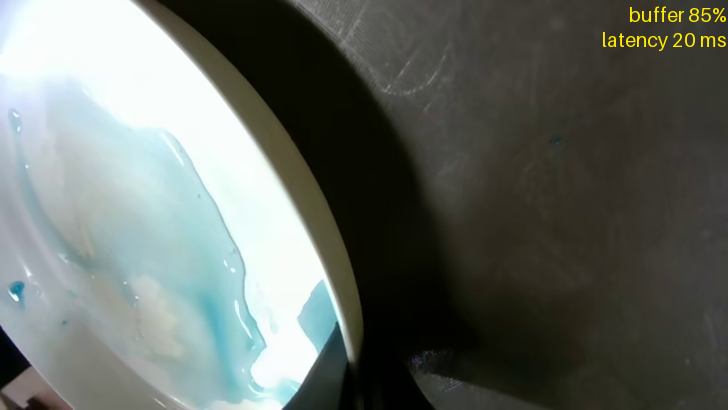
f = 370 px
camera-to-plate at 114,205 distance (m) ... 0.14
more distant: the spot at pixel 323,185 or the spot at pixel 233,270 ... spot at pixel 233,270
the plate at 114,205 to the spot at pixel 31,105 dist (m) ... 0.05
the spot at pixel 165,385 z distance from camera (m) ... 0.17
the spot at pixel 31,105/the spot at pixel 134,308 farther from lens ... spot at pixel 134,308
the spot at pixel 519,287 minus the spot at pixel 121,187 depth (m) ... -0.06
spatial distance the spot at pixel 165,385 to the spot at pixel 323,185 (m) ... 0.14
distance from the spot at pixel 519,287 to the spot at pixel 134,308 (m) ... 0.16
